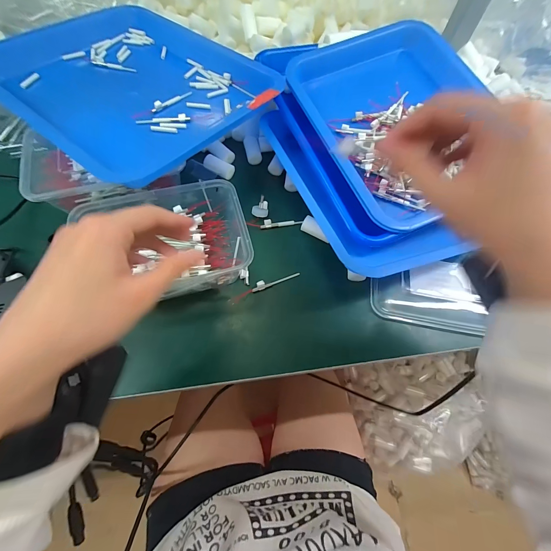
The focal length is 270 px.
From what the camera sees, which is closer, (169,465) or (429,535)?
(169,465)

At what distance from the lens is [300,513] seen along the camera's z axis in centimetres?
35.1

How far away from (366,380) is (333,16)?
27.79 inches

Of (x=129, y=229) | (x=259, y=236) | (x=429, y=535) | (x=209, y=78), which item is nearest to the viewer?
(x=129, y=229)

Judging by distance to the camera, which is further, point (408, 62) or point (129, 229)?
point (408, 62)

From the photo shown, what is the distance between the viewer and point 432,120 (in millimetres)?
161

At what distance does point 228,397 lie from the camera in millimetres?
516

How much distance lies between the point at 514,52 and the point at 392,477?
1103 millimetres

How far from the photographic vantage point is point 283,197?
371 millimetres

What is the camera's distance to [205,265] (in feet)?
0.976

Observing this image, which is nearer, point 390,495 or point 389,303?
point 389,303

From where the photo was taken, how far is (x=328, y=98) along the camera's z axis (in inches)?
15.14

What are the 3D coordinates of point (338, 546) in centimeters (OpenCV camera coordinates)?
(6.8, 29.3, 29.6)

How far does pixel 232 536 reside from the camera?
315 millimetres

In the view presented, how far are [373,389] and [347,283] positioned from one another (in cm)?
42.0

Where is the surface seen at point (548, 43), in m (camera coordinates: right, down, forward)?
(0.438, -0.373, 0.439)

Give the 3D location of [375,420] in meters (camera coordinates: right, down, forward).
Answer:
(0.226, 0.327, 0.614)

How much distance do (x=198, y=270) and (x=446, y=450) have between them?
666mm

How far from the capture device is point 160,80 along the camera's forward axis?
383 millimetres

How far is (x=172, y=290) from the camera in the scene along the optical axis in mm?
284

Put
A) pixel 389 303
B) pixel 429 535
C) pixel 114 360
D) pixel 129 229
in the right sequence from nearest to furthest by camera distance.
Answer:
pixel 129 229, pixel 114 360, pixel 389 303, pixel 429 535

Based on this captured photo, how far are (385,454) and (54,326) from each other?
728 mm

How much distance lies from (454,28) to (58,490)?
0.675m
